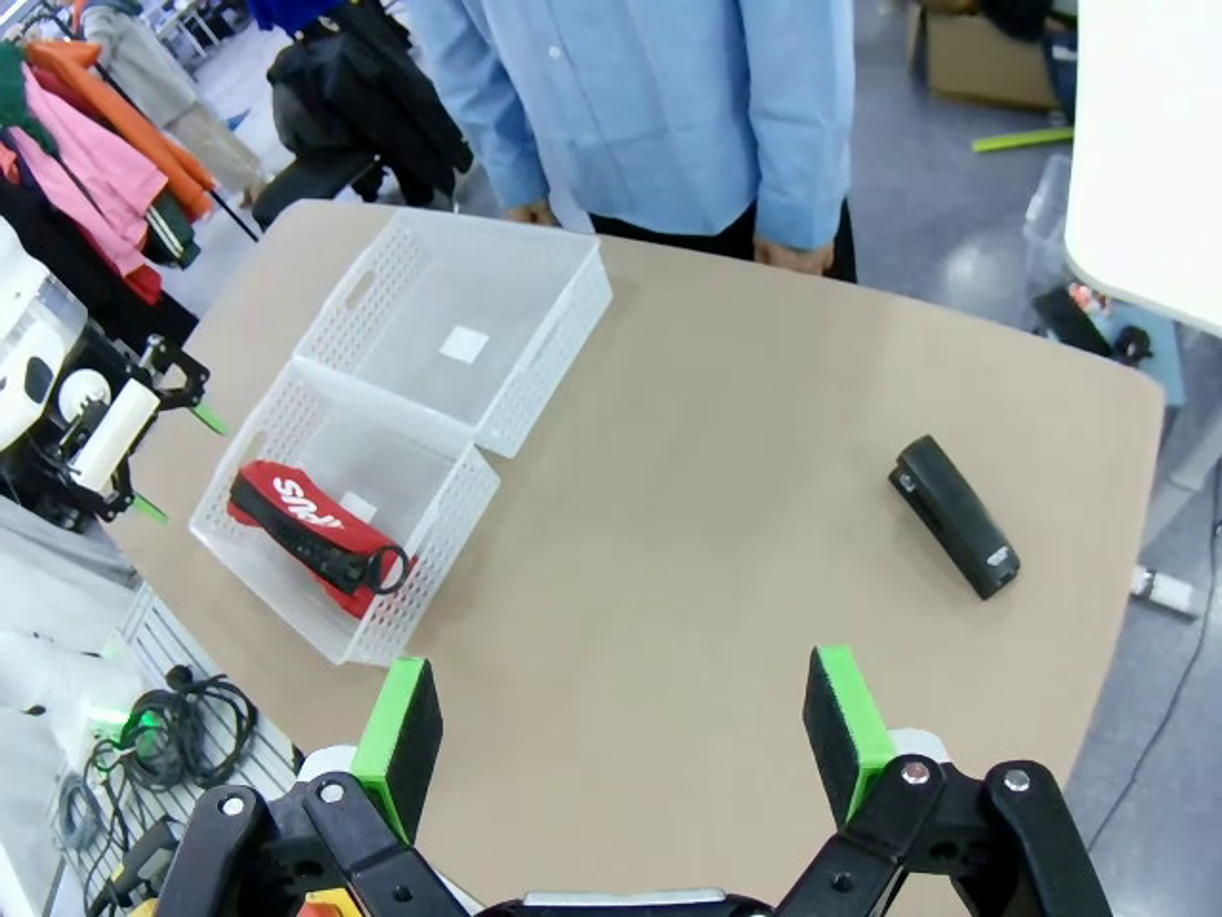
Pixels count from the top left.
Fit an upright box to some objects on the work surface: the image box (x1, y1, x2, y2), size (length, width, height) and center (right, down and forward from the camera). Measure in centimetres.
black stapler: [890, 436, 1020, 600], [11.1, 3.9, 5.0], [23.6, 4.5, 43.8] cm

